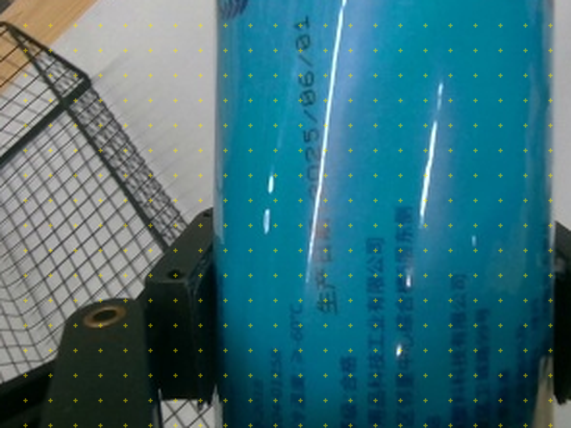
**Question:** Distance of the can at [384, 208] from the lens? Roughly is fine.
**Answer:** 2 inches

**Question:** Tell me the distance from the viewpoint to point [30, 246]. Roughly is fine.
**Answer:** 14 inches

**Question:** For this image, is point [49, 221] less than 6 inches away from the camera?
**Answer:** no

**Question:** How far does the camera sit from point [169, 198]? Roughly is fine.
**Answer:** 12 inches

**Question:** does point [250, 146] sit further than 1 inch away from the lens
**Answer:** yes

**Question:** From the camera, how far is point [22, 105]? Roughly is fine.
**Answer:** 15 inches

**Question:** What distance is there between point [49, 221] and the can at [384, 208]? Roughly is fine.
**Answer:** 14 inches

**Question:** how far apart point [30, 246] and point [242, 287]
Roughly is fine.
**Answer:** 13 inches

